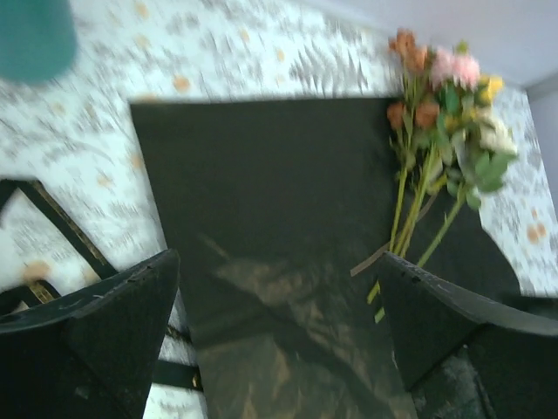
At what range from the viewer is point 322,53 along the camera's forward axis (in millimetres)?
548

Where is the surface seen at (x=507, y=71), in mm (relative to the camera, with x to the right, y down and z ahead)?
(525, -326, 776)

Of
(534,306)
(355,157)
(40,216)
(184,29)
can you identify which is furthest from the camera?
(355,157)

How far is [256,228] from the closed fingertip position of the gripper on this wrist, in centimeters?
27.2

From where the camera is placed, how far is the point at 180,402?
0.341 m

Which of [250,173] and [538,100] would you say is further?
[538,100]

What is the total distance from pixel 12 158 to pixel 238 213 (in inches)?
9.16

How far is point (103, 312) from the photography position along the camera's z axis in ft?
0.281

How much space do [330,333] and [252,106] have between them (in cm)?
31.6

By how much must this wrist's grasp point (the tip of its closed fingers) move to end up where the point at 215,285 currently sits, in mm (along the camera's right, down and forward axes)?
(-69, 60, 224)

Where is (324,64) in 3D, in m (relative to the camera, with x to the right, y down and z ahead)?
(0.072, -0.239, 0.545)

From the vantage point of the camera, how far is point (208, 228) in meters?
0.388

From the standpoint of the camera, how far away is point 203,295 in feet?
1.185

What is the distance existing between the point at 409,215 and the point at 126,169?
1.278ft

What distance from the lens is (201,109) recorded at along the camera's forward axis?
0.427 meters

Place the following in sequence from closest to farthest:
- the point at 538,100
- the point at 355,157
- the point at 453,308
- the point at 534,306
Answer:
the point at 453,308
the point at 534,306
the point at 355,157
the point at 538,100

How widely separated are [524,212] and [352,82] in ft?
1.535

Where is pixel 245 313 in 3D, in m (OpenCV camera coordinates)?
(-0.039, 0.114, 0.383)

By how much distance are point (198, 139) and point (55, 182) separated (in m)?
0.158

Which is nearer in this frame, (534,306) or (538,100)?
(534,306)

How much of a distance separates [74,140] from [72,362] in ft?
1.135

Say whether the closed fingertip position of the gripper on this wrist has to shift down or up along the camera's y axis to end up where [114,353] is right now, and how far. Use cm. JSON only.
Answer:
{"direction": "down", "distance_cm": 1.9}

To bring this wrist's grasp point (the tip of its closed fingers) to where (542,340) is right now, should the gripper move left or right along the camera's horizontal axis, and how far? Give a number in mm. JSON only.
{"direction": "right", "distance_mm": 45}

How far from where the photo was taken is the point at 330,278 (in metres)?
0.452

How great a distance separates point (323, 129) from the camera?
0.510 metres

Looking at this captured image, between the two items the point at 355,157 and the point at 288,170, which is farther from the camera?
the point at 355,157

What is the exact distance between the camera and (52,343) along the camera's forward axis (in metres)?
0.067
